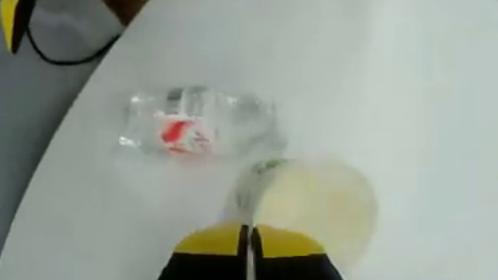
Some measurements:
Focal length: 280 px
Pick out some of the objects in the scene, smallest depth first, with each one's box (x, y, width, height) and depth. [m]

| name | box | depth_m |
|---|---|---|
| beige round lid | [254, 161, 124, 115] | 0.130 |
| clear plastic bottle | [119, 86, 162, 69] | 0.225 |

